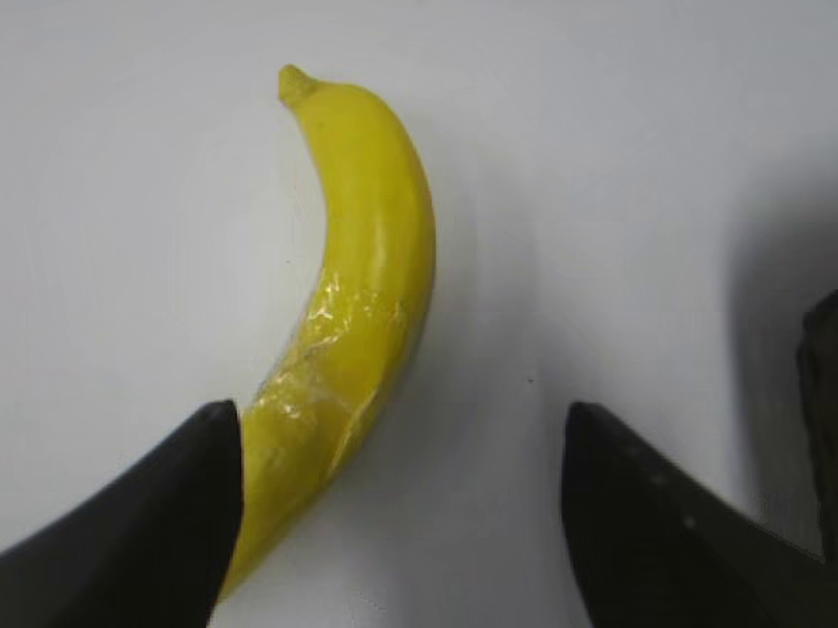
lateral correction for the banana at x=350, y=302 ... Left.
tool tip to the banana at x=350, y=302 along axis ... 0.08m.
